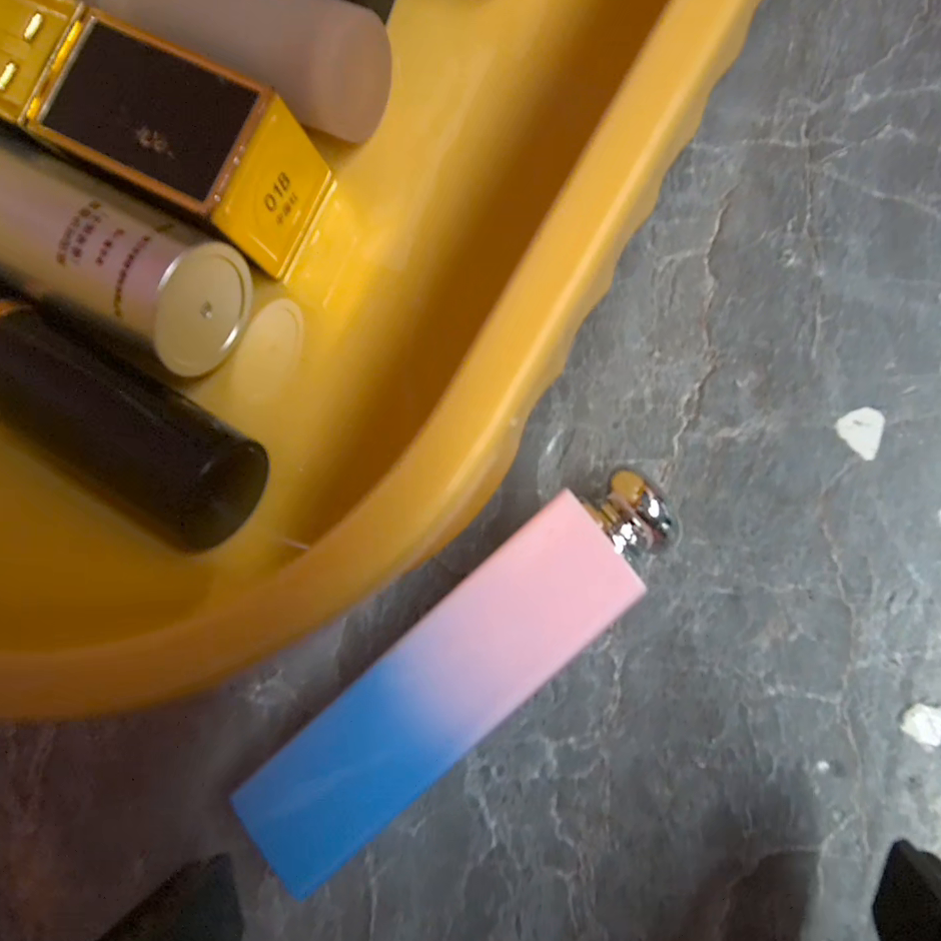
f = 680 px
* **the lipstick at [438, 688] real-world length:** 80 mm
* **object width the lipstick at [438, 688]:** 19 mm
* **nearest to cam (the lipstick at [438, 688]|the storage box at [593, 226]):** the storage box
